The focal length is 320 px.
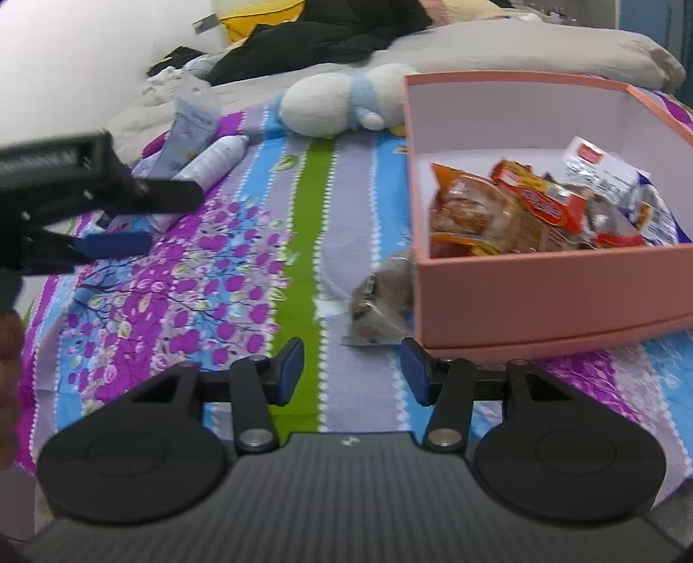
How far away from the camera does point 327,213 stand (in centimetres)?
37.3

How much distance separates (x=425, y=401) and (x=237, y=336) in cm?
22.5

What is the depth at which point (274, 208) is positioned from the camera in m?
0.409

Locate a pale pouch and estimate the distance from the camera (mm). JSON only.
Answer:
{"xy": [191, 126], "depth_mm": 447}

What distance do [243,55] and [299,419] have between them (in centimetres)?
84.2

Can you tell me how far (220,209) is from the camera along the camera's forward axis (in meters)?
0.436

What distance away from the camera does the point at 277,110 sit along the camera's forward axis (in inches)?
20.01

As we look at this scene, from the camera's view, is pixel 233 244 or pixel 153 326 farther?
pixel 233 244

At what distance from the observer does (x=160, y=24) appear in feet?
4.402

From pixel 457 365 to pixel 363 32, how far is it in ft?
2.925

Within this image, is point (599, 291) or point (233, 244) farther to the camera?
point (233, 244)

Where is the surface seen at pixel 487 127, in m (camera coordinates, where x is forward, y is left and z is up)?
(0.370, -0.179, 0.186)

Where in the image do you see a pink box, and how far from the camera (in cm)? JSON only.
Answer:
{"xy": [550, 295], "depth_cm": 14.9}

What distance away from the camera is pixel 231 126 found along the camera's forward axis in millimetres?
532

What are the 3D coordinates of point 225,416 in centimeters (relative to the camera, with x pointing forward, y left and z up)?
(22.4, 10.1, -11.9)

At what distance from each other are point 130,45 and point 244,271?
1.897 metres

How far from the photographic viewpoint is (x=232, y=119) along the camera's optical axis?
54.3 centimetres

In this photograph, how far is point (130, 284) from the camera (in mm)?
360

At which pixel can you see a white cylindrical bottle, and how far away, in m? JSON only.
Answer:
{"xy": [215, 160], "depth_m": 0.473}

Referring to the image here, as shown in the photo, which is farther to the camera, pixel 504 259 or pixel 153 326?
pixel 153 326
